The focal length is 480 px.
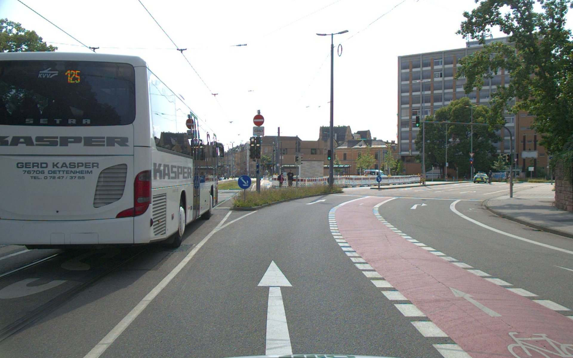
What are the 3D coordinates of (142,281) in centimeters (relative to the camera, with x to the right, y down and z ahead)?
(-212, 144, 687)

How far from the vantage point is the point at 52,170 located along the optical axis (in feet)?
22.5

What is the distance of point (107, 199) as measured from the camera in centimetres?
695

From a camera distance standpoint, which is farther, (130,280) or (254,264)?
(254,264)

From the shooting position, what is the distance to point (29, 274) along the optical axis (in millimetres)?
7323

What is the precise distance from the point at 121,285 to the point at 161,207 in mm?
1579

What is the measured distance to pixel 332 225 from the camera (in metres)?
15.2

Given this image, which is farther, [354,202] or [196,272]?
[354,202]

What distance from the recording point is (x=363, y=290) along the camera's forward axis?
21.4 ft

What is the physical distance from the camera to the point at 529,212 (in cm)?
2101

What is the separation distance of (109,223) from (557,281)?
22.3 feet

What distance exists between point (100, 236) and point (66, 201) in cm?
68

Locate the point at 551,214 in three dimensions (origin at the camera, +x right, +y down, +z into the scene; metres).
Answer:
(10.55, 1.48, 19.54)

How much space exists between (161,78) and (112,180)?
2.09 m

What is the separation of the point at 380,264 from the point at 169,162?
409cm

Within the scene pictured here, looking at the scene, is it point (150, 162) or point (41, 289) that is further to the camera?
point (150, 162)

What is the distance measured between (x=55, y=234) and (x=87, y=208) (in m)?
0.58

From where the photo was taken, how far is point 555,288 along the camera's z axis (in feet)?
22.5

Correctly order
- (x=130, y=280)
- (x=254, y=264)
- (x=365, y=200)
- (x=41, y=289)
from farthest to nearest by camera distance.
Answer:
(x=365, y=200) → (x=254, y=264) → (x=130, y=280) → (x=41, y=289)

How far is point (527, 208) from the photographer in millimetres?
22835

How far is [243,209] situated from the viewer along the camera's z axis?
20.1 meters

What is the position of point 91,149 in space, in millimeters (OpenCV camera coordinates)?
(-2858, -365, 6900)

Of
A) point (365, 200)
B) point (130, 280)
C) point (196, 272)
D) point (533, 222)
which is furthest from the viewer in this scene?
point (365, 200)
